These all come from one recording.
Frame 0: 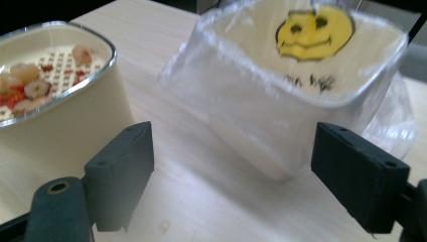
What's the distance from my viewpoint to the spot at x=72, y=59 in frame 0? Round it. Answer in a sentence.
That's 0.26 meters.
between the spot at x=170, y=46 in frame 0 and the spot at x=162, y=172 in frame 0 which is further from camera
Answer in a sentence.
The spot at x=170, y=46 in frame 0 is the more distant one.
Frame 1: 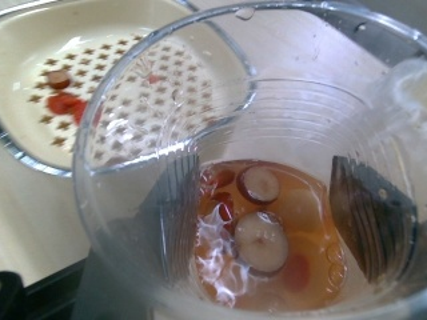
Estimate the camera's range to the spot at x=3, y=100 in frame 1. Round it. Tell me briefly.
0.18 meters.
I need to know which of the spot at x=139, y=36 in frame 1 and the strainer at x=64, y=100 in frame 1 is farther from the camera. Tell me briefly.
The spot at x=139, y=36 in frame 1, I'd say.
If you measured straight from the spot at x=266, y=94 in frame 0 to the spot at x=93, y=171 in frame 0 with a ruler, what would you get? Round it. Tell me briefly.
Roughly 0.16 meters in a straight line.
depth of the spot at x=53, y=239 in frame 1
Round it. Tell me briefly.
About 0.24 meters.
